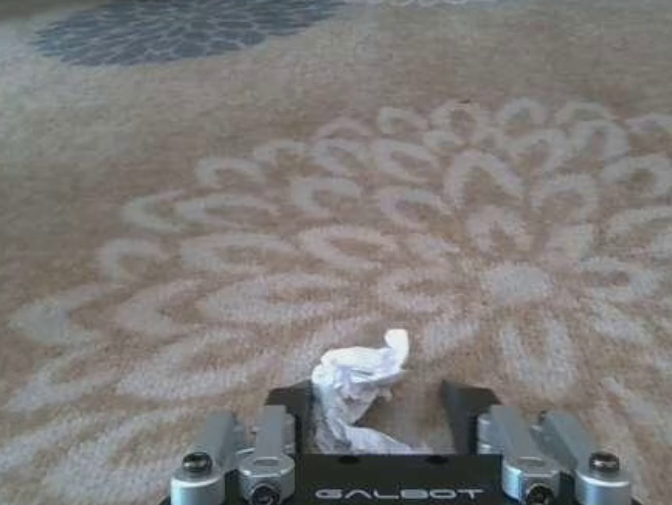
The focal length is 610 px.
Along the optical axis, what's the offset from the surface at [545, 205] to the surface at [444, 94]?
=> approx. 14.6 centimeters
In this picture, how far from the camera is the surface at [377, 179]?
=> approx. 36.5 centimeters
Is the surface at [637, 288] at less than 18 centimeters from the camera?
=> no
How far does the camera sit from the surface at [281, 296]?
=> approx. 28.0 centimeters
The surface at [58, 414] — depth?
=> approx. 23.2 centimeters
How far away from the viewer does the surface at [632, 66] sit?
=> approx. 48.2 centimeters
